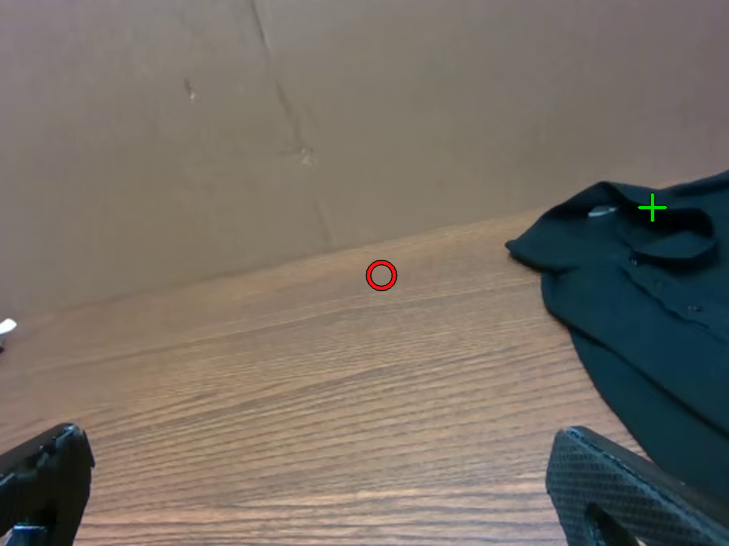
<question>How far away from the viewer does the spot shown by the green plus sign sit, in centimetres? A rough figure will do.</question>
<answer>46 centimetres</answer>
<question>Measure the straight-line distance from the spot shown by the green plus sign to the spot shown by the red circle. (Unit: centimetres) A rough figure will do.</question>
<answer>26 centimetres</answer>
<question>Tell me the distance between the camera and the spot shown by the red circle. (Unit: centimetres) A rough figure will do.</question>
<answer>55 centimetres</answer>
